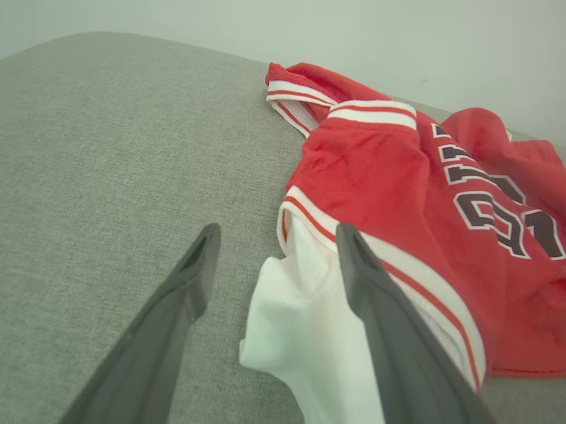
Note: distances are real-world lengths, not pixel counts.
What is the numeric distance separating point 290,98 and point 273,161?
0.073 metres

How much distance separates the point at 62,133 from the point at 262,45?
0.475 metres

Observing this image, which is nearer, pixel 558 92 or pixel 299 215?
pixel 299 215

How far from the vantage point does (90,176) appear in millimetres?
185

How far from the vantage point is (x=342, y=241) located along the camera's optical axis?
0.324 ft

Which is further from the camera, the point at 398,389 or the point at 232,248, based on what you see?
the point at 232,248

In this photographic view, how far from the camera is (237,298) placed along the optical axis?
0.156 metres

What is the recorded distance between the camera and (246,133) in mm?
246

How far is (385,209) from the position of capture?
0.166m

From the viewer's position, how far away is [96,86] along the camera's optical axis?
0.260m

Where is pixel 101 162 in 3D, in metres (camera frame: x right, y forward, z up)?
(-0.126, 0.195, 0.035)

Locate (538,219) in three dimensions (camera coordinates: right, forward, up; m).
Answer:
(0.202, 0.224, -0.006)

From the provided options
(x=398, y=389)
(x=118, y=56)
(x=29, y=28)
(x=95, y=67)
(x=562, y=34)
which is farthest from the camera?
(x=29, y=28)

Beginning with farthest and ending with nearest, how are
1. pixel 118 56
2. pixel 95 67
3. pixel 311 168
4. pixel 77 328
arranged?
pixel 118 56, pixel 95 67, pixel 311 168, pixel 77 328

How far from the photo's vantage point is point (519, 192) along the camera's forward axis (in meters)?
0.233

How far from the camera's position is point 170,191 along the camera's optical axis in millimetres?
189

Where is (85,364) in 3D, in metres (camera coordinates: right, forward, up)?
(-0.094, 0.127, -0.073)

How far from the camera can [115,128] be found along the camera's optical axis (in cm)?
22.1

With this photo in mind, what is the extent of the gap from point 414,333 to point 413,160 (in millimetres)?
135

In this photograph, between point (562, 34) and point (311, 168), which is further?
point (562, 34)

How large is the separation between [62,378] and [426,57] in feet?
2.286

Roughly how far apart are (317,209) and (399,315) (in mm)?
95

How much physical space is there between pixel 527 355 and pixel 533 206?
127 millimetres
